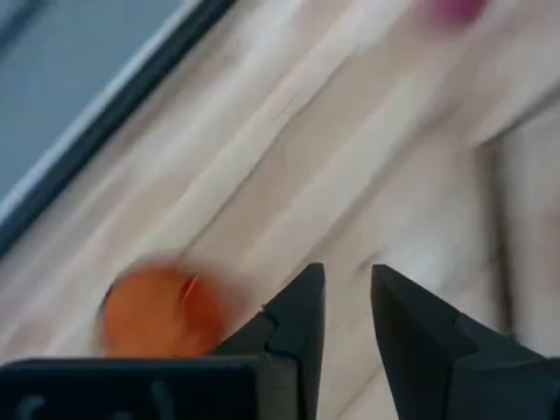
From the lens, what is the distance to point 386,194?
14.88 inches

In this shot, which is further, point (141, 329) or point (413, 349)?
point (141, 329)

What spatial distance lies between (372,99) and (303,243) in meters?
0.17

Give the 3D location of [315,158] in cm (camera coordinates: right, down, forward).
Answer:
(3.8, -5.4, 39.1)

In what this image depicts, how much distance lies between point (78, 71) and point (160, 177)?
0.15 metres

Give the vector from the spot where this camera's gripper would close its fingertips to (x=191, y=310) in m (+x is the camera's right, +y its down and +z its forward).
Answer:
(-0.092, 0.063, 0.209)

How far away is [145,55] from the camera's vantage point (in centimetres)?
42.6

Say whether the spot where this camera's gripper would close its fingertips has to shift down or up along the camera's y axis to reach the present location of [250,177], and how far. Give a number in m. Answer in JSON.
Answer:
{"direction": "up", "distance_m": 0.053}

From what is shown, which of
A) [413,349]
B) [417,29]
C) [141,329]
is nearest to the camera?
[413,349]

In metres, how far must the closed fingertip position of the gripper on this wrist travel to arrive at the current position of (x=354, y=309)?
0.28

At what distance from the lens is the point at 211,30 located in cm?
41.9

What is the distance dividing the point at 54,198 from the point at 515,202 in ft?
1.56

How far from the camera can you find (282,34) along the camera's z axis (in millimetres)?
410

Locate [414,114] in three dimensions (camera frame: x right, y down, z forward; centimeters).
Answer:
(14.1, -9.9, 38.3)

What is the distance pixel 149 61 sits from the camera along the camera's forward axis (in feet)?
1.39

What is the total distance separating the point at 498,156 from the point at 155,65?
1.233 feet

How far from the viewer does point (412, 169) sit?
0.38 metres

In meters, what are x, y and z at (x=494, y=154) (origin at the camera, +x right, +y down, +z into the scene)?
(0.220, -0.057, 0.368)

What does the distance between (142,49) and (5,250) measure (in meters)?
0.26

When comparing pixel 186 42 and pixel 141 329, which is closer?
pixel 141 329

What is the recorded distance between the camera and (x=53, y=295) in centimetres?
40.8

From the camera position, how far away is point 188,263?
395 mm

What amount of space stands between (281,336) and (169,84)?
0.41 meters

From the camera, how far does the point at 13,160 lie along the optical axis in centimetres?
43.1

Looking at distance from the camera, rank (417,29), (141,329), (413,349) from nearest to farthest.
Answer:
(413,349) < (141,329) < (417,29)

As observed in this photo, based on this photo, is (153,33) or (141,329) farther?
(153,33)

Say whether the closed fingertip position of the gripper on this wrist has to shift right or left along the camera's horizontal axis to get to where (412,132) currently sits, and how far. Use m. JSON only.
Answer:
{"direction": "right", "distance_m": 0.118}
